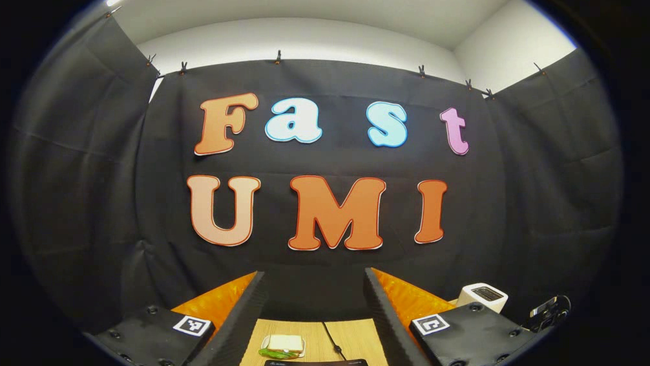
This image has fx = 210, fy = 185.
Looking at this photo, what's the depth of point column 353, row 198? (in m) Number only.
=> 0.750
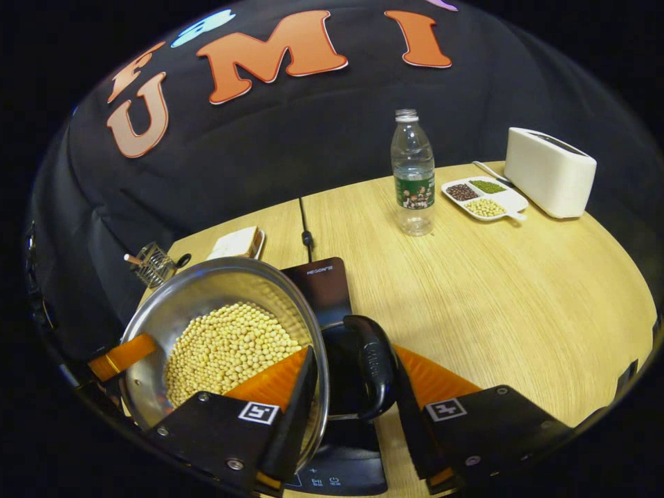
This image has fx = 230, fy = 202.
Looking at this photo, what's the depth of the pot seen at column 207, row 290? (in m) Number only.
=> 0.217
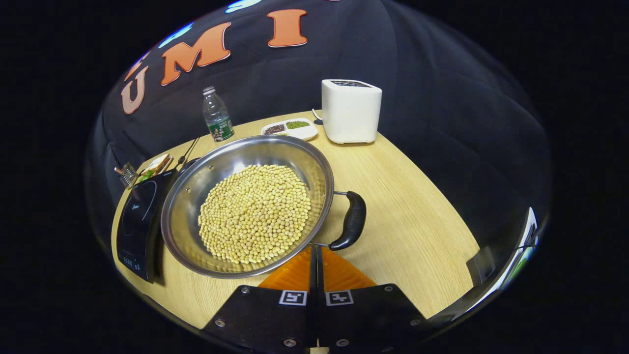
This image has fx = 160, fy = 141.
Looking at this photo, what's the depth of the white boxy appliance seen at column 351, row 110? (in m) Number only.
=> 0.294
